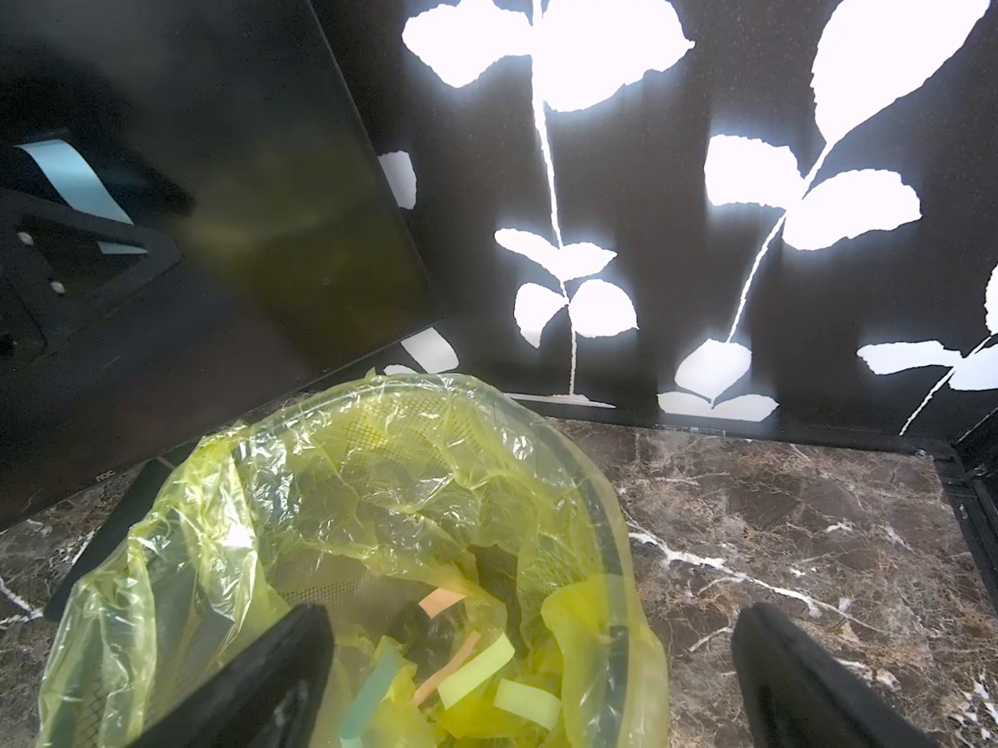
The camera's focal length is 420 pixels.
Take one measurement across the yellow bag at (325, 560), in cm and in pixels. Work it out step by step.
True span: about 24.4 cm
Opposite edges: (104, 560), (631, 560)
Apparent span = 631 - 104 = 527 px
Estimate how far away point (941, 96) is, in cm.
27.6
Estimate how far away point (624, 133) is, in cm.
33.1
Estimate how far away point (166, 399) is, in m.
0.325
